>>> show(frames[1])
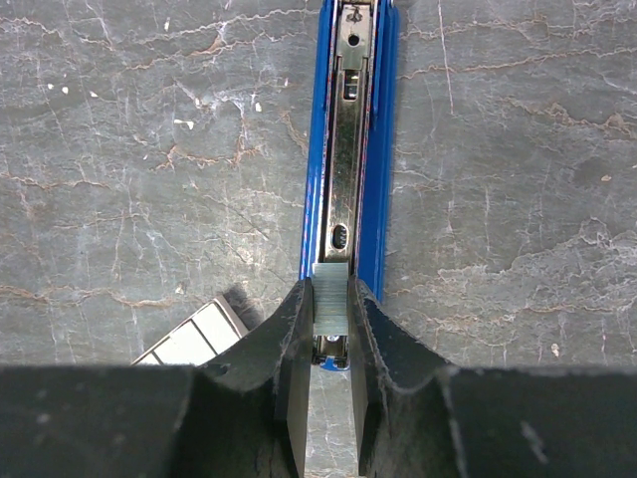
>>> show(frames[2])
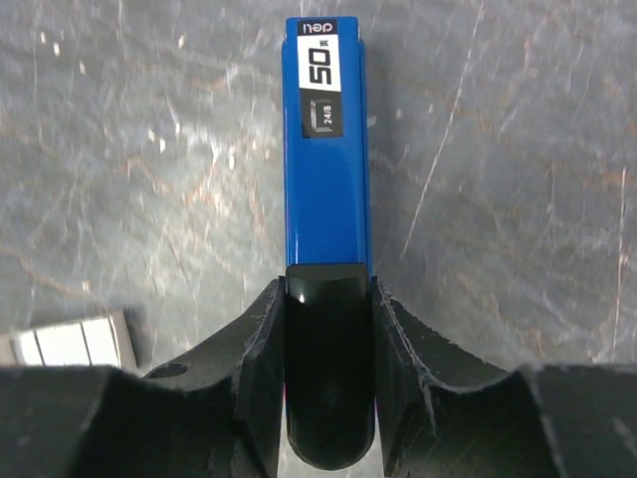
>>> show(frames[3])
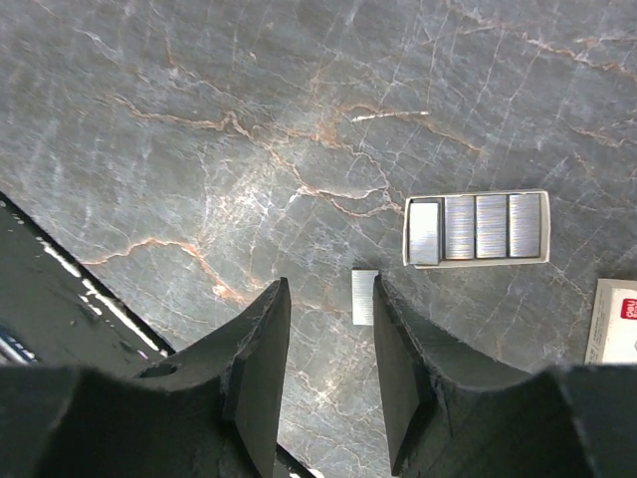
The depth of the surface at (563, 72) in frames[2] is 16.1 cm.
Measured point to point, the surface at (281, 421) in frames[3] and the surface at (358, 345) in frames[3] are 5.9 cm apart.
